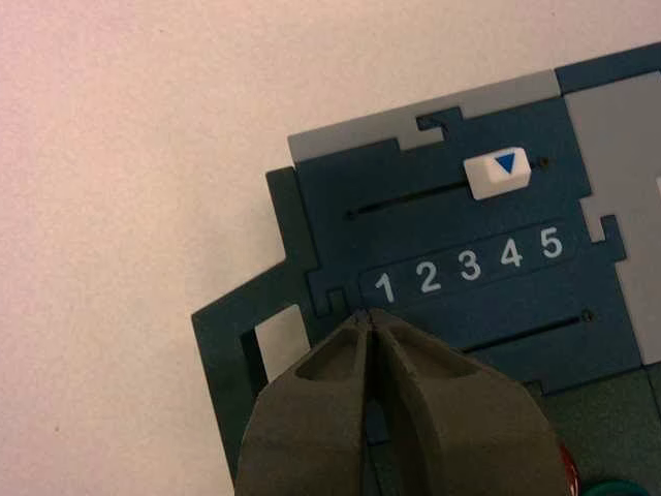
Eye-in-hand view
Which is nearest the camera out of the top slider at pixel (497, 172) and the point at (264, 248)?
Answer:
top slider at pixel (497, 172)
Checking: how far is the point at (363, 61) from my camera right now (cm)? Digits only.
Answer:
24.9
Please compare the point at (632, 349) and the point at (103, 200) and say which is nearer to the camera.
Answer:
point at (632, 349)
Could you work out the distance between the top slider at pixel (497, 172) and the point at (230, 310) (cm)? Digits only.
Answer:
9.9
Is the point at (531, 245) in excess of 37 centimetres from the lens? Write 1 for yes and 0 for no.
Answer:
0
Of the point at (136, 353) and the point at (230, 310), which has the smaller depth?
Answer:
point at (230, 310)
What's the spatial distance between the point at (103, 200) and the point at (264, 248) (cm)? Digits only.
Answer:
9.3
